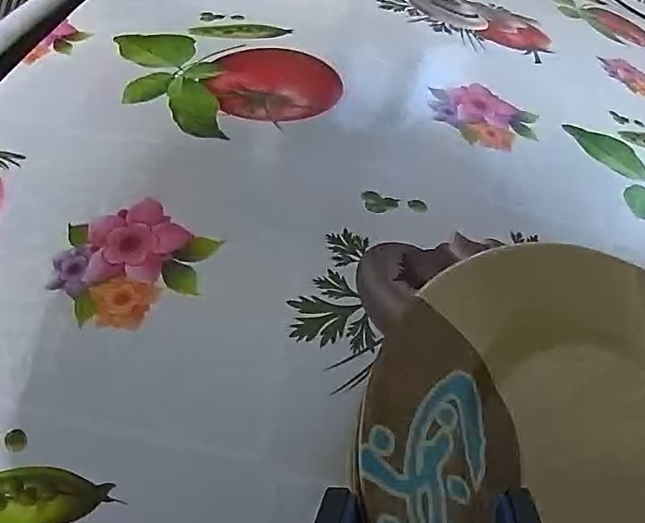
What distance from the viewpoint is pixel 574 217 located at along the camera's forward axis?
0.773 ft

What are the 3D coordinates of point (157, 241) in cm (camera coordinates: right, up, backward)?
(-5.9, 0.9, -19.8)

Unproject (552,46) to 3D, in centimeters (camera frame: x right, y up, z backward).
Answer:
(15.2, 15.7, -35.7)

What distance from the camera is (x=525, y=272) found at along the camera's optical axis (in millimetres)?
159

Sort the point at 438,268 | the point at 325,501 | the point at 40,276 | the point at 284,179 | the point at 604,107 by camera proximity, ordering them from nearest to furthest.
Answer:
the point at 325,501 → the point at 40,276 → the point at 438,268 → the point at 284,179 → the point at 604,107

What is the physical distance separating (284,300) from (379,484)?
0.085 m

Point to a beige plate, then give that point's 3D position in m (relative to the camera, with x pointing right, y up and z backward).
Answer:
(629,426), at (0.090, -0.047, -0.145)

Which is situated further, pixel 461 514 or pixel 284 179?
pixel 284 179

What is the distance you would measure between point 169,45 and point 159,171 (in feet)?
0.339

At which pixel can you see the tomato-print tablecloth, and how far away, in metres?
[240, 258], 0.196 metres

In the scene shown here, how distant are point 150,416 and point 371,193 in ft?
0.397

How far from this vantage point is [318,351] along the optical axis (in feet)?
0.579

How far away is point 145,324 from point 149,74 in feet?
0.478

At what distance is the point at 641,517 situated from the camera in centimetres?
12.9

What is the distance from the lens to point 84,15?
30.0 cm

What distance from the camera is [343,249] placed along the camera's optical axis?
20.5cm

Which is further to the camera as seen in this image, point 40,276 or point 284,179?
point 284,179

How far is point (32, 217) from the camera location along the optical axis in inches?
7.86

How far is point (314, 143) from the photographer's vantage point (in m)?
0.241
